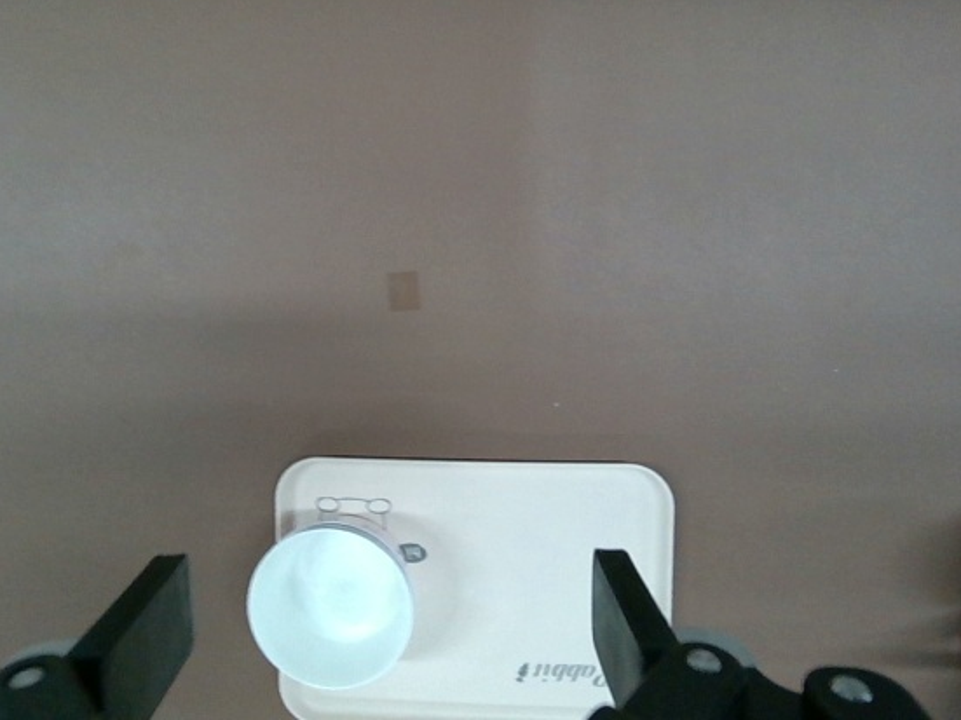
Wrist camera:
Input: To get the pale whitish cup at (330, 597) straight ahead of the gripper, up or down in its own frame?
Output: In the gripper's frame, the vertical direction toward the pale whitish cup at (330, 597) is down.
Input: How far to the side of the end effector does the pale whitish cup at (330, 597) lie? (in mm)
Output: Roughly 74mm left for the pale whitish cup at (330, 597).
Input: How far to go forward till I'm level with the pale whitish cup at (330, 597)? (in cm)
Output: 34.4cm along the approach axis.
